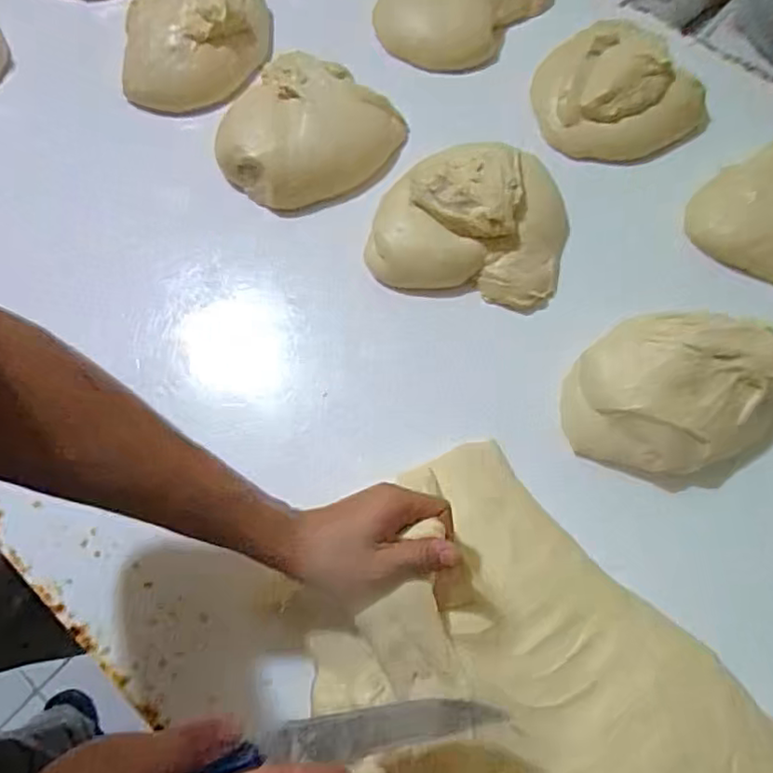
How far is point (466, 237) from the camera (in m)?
0.610
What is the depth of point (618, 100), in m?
0.681
